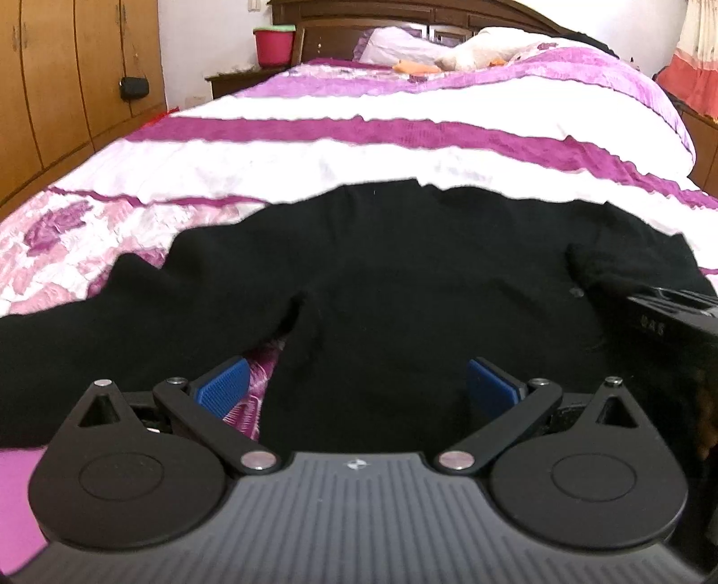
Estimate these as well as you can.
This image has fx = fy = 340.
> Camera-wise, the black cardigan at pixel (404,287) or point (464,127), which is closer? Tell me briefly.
Closer: the black cardigan at pixel (404,287)
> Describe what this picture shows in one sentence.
A black long-sleeved garment is spread out on a bed with white, pink and purple bedding, with a gripper in the foreground and wooden cupboards to the left.
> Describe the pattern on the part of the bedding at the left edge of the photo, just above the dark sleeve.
It has a pink floral pattern on a pale background.
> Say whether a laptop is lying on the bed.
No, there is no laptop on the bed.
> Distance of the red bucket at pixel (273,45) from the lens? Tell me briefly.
61.4 inches.
